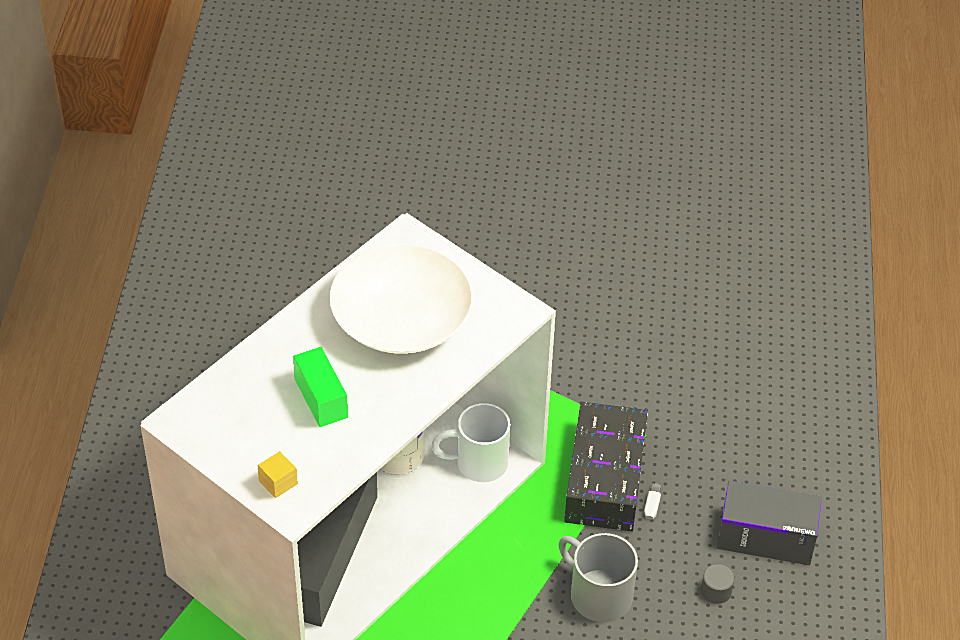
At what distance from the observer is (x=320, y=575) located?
2.646 metres

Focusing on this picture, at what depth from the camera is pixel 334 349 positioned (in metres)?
2.587

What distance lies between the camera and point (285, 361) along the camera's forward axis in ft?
8.439

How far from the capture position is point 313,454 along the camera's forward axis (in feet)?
8.130

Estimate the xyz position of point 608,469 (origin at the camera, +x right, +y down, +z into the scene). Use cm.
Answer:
(17.6, 20.4, 280.2)

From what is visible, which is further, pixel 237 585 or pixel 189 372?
pixel 189 372

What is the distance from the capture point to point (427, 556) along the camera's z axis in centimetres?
276.8

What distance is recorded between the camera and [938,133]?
458.9cm

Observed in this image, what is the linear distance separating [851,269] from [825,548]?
0.525 meters

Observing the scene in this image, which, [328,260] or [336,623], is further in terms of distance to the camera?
[328,260]

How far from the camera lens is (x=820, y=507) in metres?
2.758

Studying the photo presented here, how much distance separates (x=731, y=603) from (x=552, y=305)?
0.572m

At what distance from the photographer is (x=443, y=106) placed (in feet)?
11.017

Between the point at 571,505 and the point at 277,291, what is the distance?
0.603 m

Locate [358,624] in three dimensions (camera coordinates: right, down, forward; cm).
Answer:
(-16.0, 40.0, 269.6)

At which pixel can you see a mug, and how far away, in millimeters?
(479,442), 2786 millimeters

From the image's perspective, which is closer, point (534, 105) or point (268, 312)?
point (268, 312)

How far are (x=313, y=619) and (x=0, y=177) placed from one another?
1.712 metres
